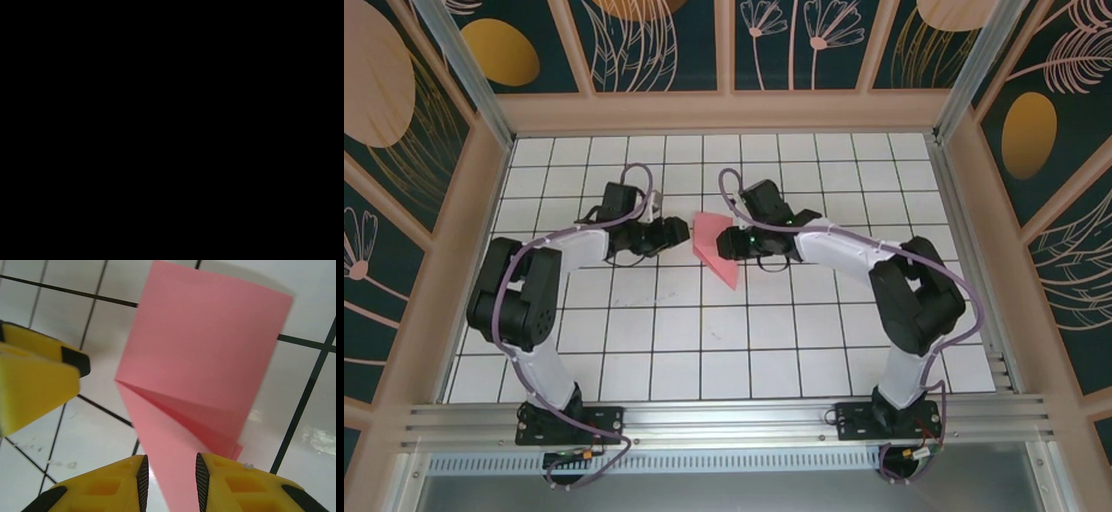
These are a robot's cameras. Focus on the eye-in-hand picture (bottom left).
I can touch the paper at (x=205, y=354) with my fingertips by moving 1 inch right, 1 inch up and 3 inches forward.
